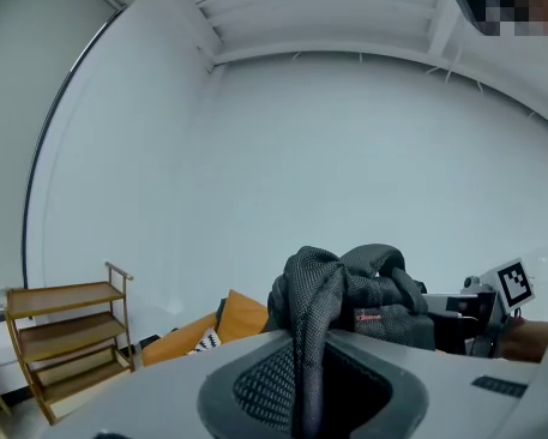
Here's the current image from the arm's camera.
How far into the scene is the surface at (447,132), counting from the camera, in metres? Measured from the camera, the surface at (447,132) is 0.86m away.
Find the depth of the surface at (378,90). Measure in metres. In this image, the depth of the surface at (378,90) is roughly 1.07m.
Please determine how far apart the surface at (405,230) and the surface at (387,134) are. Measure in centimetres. As the crow flies, the surface at (405,230) to the surface at (387,134) is 66cm.
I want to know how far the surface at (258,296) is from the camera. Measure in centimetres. In this image, the depth of the surface at (258,296) is roughly 115cm.
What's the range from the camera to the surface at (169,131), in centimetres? The surface at (169,131) is at a depth of 131cm.
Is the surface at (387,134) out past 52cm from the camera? yep
